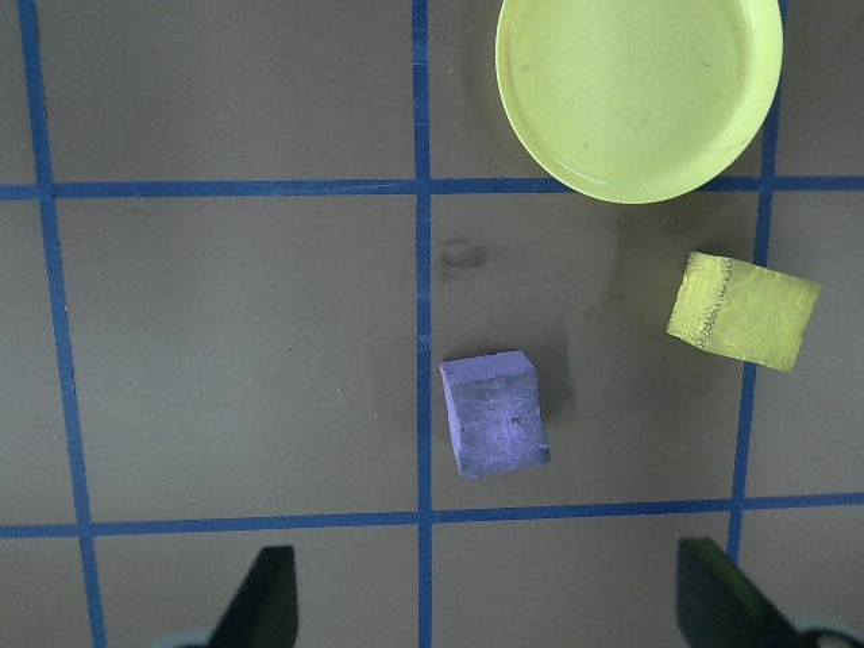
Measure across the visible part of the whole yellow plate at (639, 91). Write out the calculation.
Real size ≈ 17.3 cm
Opposite edges: (502, 101), (771, 101)
Size in pixels = 771 - 502 = 269 px
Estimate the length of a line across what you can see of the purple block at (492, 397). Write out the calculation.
Real size ≈ 7.8 cm
Opposite edges: (486, 356), (504, 473)
Size in pixels = √((504 - 486)² + (473 - 356)²) = 118 px
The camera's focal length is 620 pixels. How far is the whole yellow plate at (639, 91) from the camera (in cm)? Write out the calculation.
Depth = focal length · real size / size in pixels = 620 · 17.3 / 269 = 39.9 cm
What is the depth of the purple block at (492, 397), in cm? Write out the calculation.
Depth = focal length · real size / size in pixels = 620 · 7.8 / 118 = 41.0 cm
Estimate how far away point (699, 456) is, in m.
0.46
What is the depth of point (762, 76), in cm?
40.0
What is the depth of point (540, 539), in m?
0.47
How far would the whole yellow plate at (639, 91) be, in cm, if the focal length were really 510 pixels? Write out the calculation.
Depth = focal length · real size / size in pixels = 510 · 17.3 / 269 = 32.8 cm
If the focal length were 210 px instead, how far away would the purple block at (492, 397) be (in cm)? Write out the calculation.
Depth = focal length · real size / size in pixels = 210 · 7.8 / 118 = 13.9 cm
